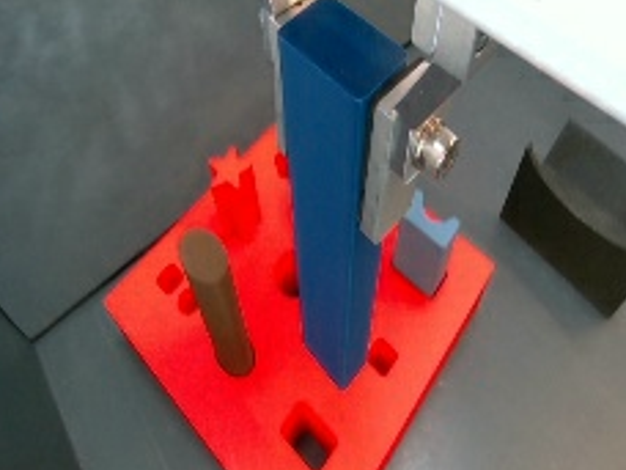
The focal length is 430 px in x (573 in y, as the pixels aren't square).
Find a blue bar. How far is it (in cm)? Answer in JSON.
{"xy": [336, 64], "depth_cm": 12.1}
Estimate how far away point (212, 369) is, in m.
0.32
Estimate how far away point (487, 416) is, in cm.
34.9
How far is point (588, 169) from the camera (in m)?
0.43
